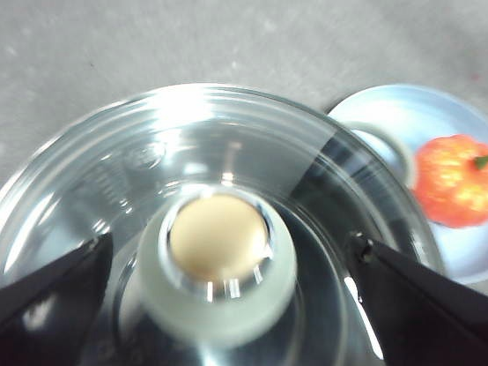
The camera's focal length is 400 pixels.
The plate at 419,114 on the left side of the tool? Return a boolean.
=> False
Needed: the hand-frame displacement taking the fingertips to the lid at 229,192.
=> Left: 0.0 inches; up: 0.1 inches; forward: 1.4 inches.
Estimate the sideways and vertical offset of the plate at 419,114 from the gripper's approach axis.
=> Right: 7.8 inches; down: 1.1 inches.
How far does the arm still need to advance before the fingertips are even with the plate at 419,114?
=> 11.9 inches.
